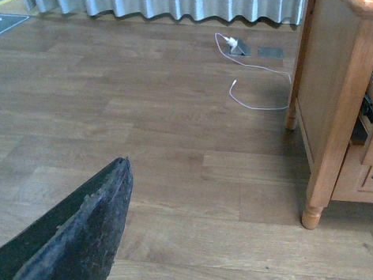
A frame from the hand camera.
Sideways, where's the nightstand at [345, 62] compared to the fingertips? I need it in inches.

6.6 inches to the right

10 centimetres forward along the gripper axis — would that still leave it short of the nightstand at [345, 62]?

Yes

